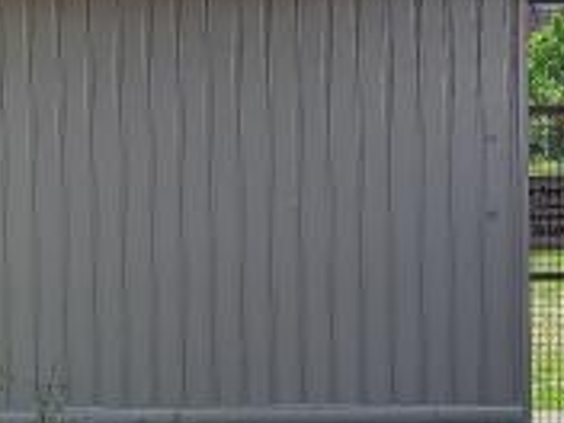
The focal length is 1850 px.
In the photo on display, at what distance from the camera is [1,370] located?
7354 mm

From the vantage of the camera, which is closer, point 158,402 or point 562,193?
point 158,402

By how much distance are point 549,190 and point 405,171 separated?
6.84ft

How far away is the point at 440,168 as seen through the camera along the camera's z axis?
285 inches

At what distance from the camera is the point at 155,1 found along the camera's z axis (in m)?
7.23

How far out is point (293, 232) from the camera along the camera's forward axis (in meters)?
7.29

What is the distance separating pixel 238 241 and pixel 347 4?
3.35ft

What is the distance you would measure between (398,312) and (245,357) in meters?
0.63

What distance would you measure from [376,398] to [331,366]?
216mm

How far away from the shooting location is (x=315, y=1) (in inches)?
285

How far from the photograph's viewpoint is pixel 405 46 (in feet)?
23.7

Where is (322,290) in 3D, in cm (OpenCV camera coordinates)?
(16, 31, 730)

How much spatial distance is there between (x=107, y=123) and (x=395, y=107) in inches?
44.6

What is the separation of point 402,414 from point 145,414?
1012 millimetres

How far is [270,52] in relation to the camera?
7245mm

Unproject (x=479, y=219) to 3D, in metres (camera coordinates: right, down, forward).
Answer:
(0.76, 0.03, 7.24)

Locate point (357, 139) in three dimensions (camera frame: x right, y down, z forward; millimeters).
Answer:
(293, -282, 7252)

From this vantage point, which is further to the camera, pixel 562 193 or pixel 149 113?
pixel 562 193

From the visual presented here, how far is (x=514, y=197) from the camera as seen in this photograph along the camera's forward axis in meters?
7.23

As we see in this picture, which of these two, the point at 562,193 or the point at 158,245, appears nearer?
the point at 158,245

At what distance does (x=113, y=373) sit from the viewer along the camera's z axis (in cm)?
735
